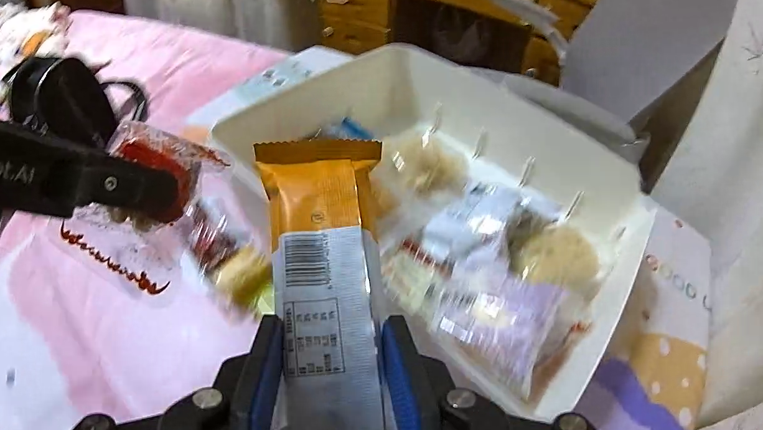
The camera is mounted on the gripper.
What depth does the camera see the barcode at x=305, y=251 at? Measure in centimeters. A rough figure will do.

13 centimeters

